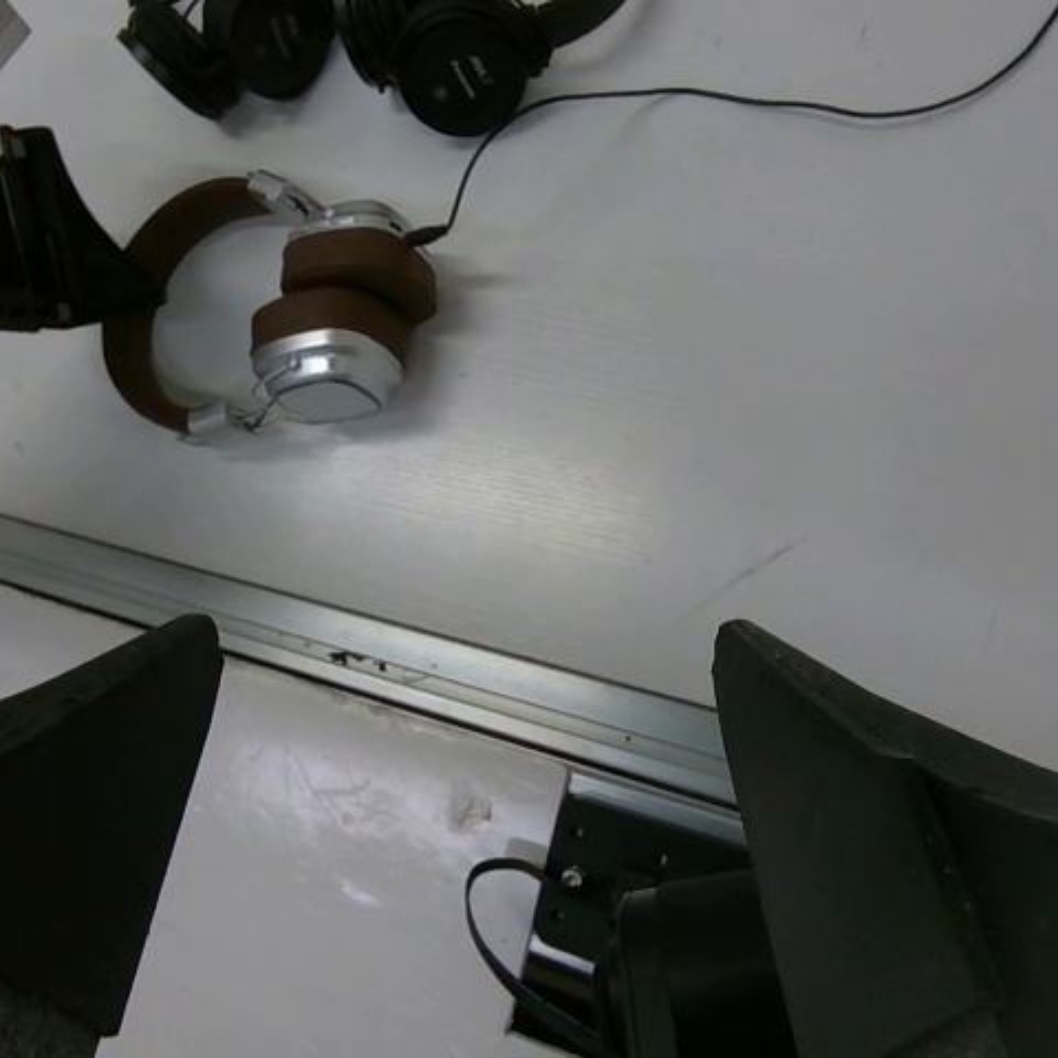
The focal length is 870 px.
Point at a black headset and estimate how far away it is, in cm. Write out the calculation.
Position in the image: (263, 45)
Edges: (135, 59), (325, 59)
Size in the image = 325 - 135 = 190 px
True size ≈ 10.6 cm
Distance = focal length · true size / size in the image = 870 · 10.6 / 190 = 48.5 cm
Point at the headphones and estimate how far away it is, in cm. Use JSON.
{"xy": [327, 342], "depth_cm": 41.5}
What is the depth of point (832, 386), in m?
0.41
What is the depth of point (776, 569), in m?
0.40
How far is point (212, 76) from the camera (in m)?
0.49
